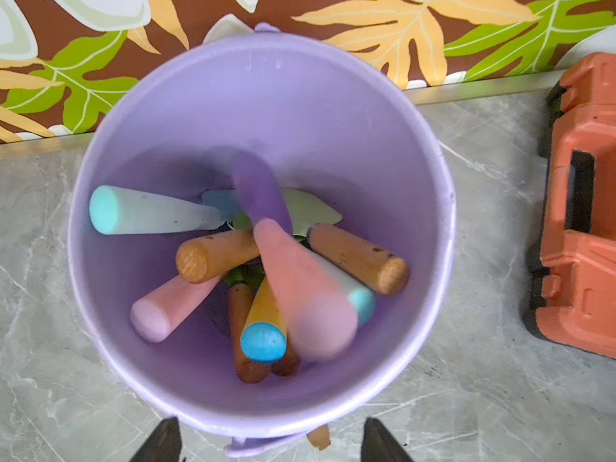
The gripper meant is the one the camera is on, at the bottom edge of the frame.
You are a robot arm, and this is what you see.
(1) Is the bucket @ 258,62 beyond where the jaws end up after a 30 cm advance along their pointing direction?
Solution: No.
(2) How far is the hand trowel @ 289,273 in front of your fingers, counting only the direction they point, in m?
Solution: Around 0.086 m.
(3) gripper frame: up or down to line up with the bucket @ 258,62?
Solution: Up.
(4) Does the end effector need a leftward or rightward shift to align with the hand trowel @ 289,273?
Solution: Right.
